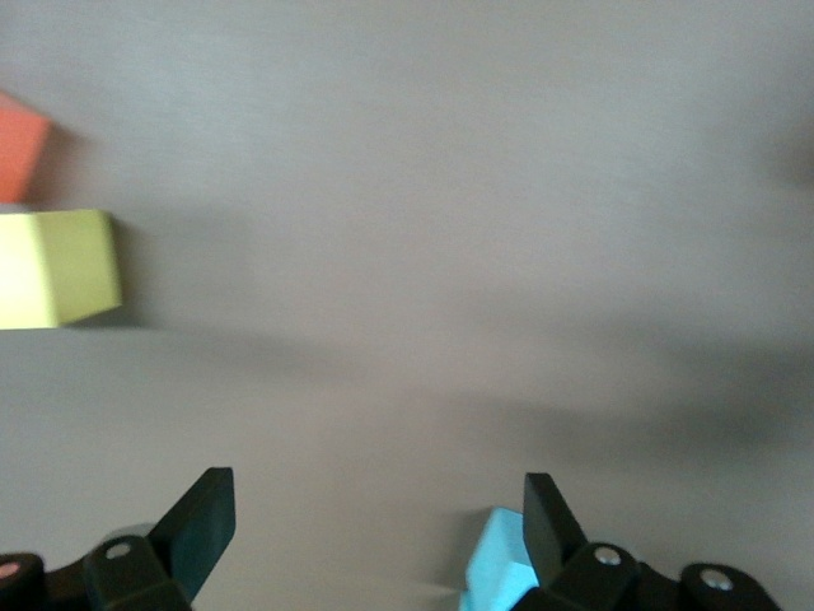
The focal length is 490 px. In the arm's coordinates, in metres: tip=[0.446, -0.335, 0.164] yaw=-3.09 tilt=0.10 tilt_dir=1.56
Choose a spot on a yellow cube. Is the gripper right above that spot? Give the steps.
Yellow cube: at (57, 255)
Where the gripper would land: (397, 356)
Offset right in the image ~ -0.197 m
Offset up in the image ~ 0.074 m
Image right, in the arm's axes = (cos(yaw), sin(yaw)) = (cos(-3.09), sin(-3.09)) = (-0.999, -0.052)
Image up, in the arm's axes = (-sin(yaw), cos(yaw)) = (0.052, -0.999)
Move = offset right * image right + offset up * image up = -0.197 * (-0.999, -0.052) + 0.074 * (0.052, -0.999) = (0.201, -0.064) m
New position = tip + move = (0.446, -0.335) + (0.201, -0.064) = (0.647, -0.399) m
Length of the move = sqrt(0.201**2 + (-0.064)**2) = 0.211 m
Lined up (within 0.02 m)? 0.211 >= 0.02, so no
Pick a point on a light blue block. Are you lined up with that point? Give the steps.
Light blue block: at (501, 575)
Where the gripper would land: (397, 356)
Offset right in the image ~ 0.063 m
Offset up in the image ~ -0.126 m
Image right, in the arm's axes = (cos(yaw), sin(yaw)) = (cos(-3.09), sin(-3.09)) = (-0.999, -0.052)
Image up, in the arm's axes = (-sin(yaw), cos(yaw)) = (0.052, -0.999)
Move = offset right * image right + offset up * image up = 0.063 * (-0.999, -0.052) + (-0.126) * (0.052, -0.999) = (-0.069, 0.123) m
New position = tip + move = (0.446, -0.335) + (-0.069, 0.123) = (0.377, -0.212) m
Length of the move = sqrt((-0.069)**2 + 0.123**2) = 0.141 m
Lined up (within 0.02 m)? 0.141 >= 0.02, so no
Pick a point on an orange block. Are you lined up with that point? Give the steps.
Orange block: at (23, 130)
Where the gripper would land: (397, 356)
Offset right in the image ~ -0.229 m
Offset up in the image ~ 0.150 m
Image right, in the arm's axes = (cos(yaw), sin(yaw)) = (cos(-3.09), sin(-3.09)) = (-0.999, -0.052)
Image up, in the arm's axes = (-sin(yaw), cos(yaw)) = (0.052, -0.999)
Move = offset right * image right + offset up * image up = -0.229 * (-0.999, -0.052) + 0.150 * (0.052, -0.999) = (0.237, -0.138) m
New position = tip + move = (0.446, -0.335) + (0.237, -0.138) = (0.683, -0.473) m
Length of the move = sqrt(0.237**2 + (-0.138)**2) = 0.274 m
Lined up (within 0.02 m)? 0.274 >= 0.02, so no
